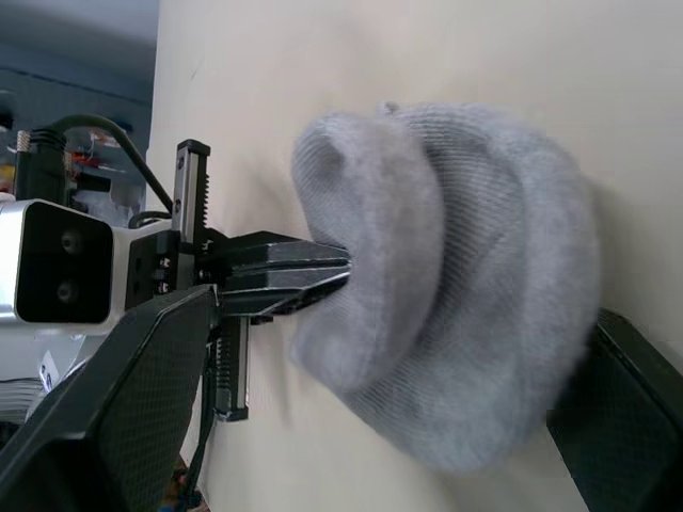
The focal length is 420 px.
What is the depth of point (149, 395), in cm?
6.6
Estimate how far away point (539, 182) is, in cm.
6.9
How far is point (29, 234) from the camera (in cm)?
13.2
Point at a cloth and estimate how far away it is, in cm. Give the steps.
Location: (449, 341)
Edges: (444, 469), (446, 105)
Size in the image = sqrt((446 - 444)^2 + (469 - 105)^2) = 364 px
True size ≈ 7.2 cm
Depth = focal length * true size / size in the image = 420 * 7.2 / 364 = 8.3 cm
